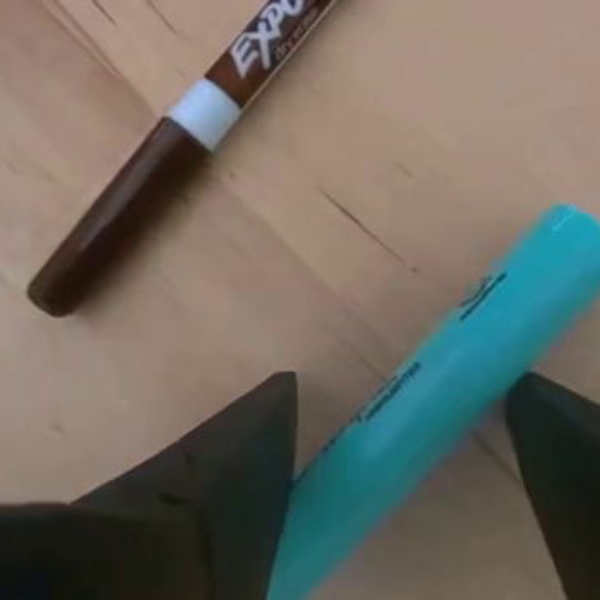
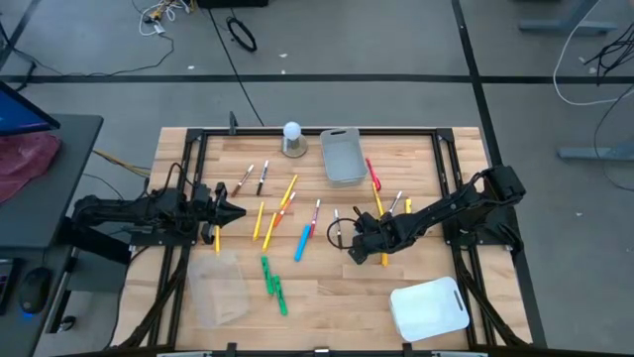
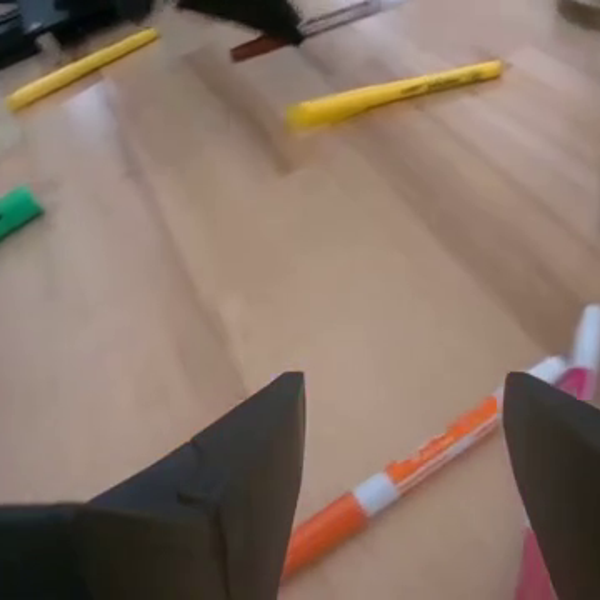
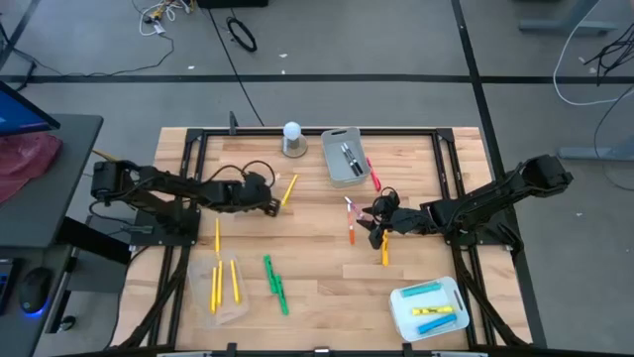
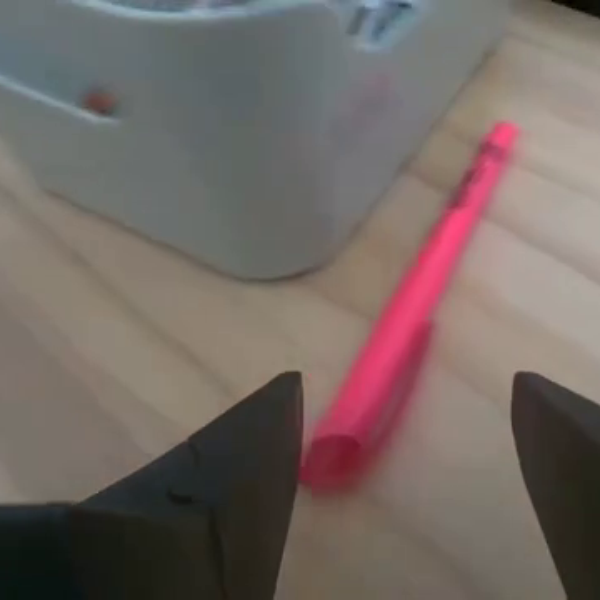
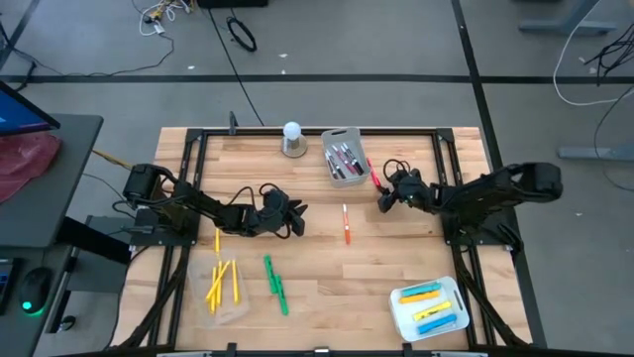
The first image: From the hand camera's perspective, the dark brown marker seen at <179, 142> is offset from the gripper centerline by 48 millimetres up.
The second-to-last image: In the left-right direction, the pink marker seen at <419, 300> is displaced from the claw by 5 millimetres to the right.
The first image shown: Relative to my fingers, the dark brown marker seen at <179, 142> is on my left.
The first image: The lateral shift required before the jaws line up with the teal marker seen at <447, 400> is 5 millimetres to the right.
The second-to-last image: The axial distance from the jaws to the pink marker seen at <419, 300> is 39 millimetres.
